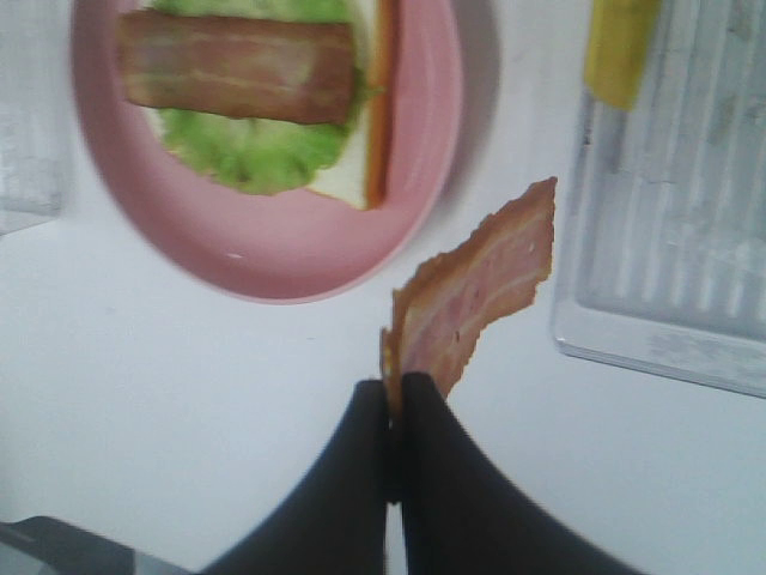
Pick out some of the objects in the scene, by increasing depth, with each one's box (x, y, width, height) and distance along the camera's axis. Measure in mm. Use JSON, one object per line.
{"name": "yellow object", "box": [585, 0, 77, 110], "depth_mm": 217}
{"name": "clear plastic tray", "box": [553, 0, 213, 397], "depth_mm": 270}
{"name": "white bread slice", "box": [144, 0, 255, 210], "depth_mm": 278}
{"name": "green lettuce leaf", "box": [151, 0, 207, 195], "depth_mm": 287}
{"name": "pink plate", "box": [72, 0, 391, 303], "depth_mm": 317}
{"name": "clear plastic tray", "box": [0, 0, 68, 235], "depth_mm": 356}

